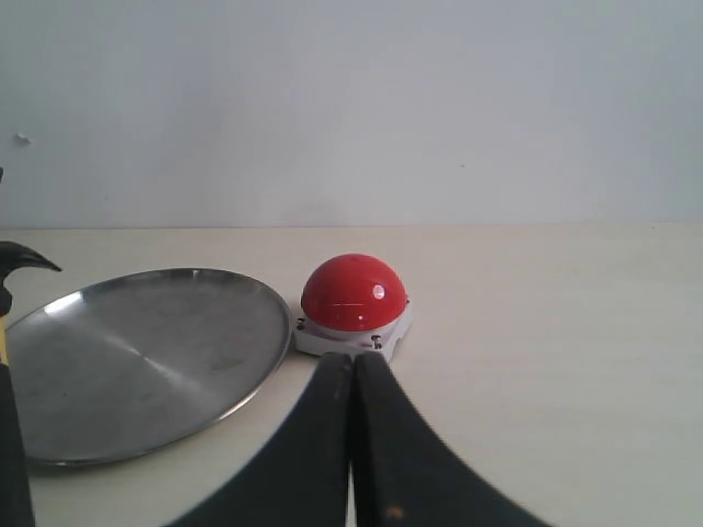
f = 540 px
in the picture how much farther away the surface at [282, 122] is than the surface at [517, 369]
(in centimeters) The depth gap between the surface at [517, 369] and the farther surface at [282, 122] is 21.9 cm.
How far would I have to move to get from the surface at [359, 456] to the surface at [289, 146] in a straight line? (in centimeters) The segment joining the surface at [359, 456] and the surface at [289, 146] has a length of 61.2 cm.
Depth-wise, the surface at [385, 503] or the surface at [42, 390]: which comes first? Looking at the surface at [385, 503] and the surface at [42, 390], what sits nearer the lens is the surface at [385, 503].
Estimate how far from the lens the surface at [289, 146] is. (in centimeters) Measured from the camera, the surface at [289, 146] is 68.2 cm away.
Judging from the image, how far is the surface at [282, 122] from the surface at [517, 369]? (in centimeters) A string stretched from the surface at [282, 122] to the surface at [517, 369] would measure 40.1 cm.
